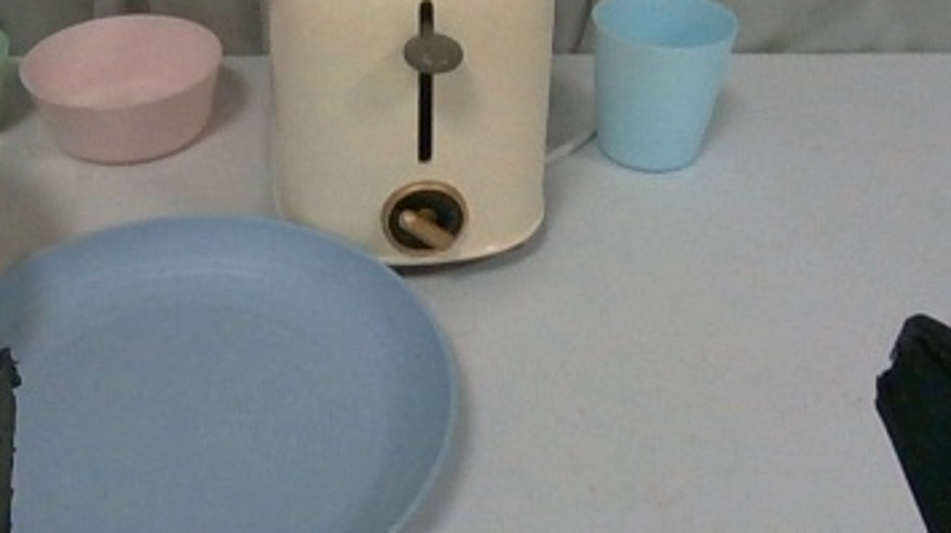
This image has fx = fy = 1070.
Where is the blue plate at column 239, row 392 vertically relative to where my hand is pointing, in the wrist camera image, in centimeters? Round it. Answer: down by 25 cm
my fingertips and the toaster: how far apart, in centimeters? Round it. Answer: 35 cm
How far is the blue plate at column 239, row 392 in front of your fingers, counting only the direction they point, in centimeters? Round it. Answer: 25 cm
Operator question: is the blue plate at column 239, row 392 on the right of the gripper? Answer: no
